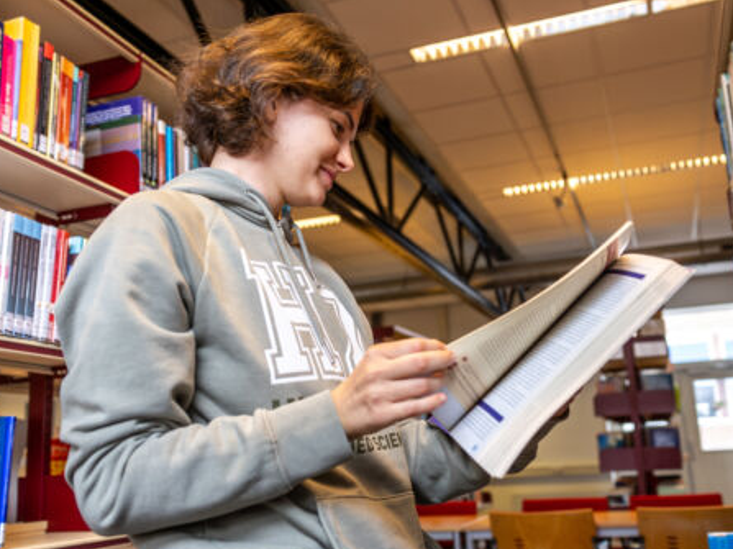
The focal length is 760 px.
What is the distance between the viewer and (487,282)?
8924mm

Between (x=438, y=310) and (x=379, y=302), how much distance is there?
1991 millimetres

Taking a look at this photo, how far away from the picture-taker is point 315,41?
1142 mm

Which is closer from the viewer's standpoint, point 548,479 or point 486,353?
point 486,353

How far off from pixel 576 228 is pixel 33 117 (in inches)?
295

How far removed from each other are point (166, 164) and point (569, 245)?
7.59 m

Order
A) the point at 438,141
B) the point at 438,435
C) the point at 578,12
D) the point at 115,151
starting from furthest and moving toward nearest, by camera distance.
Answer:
1. the point at 438,141
2. the point at 578,12
3. the point at 115,151
4. the point at 438,435

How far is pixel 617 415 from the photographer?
6.50m

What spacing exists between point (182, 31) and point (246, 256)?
12.7 ft

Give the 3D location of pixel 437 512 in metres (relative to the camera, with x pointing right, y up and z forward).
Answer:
(0.54, -1.82, 5.85)

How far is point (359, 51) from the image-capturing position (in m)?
1.23

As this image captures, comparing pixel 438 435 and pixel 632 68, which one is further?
pixel 632 68

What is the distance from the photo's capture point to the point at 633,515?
4701 mm

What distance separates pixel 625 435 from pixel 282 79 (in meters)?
6.48

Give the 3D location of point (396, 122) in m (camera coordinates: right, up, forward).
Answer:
(0.22, 1.15, 5.74)

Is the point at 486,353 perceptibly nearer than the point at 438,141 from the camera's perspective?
Yes

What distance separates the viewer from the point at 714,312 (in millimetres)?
10838

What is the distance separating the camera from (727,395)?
1066 centimetres

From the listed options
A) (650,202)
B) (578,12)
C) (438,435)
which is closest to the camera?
(438,435)

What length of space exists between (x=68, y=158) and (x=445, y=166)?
4.78 metres

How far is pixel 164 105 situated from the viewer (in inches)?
108

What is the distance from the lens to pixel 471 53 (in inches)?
188

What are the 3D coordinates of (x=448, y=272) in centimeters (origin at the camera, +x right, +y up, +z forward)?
(83, 2, 766)
